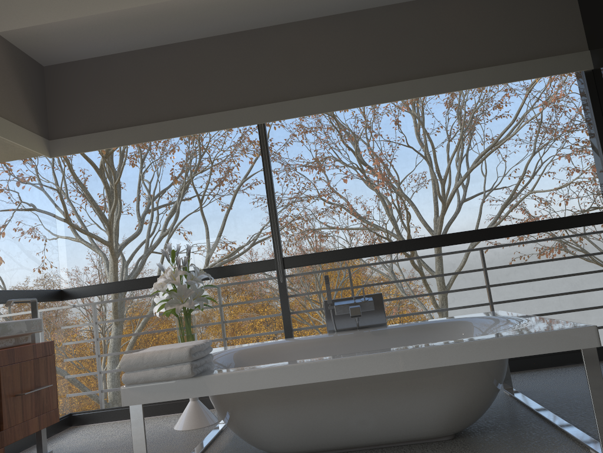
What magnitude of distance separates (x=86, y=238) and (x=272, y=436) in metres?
5.01

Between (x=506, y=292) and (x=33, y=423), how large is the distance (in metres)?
4.56

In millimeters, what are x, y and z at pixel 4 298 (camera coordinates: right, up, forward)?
(-2021, -522, 3553)

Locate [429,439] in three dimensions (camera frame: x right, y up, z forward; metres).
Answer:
(0.61, -1.04, 2.50)

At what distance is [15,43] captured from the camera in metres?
4.08

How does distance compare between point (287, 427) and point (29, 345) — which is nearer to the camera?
point (287, 427)

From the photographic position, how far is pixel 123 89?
4399 mm

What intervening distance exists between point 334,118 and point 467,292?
12114 millimetres

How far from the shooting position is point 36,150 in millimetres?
4170

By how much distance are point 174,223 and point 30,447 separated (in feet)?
40.9

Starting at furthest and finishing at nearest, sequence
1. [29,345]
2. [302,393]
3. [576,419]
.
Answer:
[29,345], [576,419], [302,393]

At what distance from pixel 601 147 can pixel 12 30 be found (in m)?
4.53

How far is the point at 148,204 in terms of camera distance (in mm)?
18656

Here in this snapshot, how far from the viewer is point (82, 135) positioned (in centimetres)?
437

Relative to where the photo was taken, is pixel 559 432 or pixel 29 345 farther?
pixel 29 345

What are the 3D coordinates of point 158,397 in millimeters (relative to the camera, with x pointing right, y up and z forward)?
(-598, -735, 2178)

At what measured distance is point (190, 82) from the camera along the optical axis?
435cm

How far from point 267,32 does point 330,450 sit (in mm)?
3256

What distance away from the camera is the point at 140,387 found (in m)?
2.19

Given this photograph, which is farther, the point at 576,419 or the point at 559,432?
the point at 576,419

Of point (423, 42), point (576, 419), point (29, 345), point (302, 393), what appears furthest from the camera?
point (423, 42)

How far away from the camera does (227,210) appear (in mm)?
15707

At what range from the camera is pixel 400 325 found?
3290 millimetres
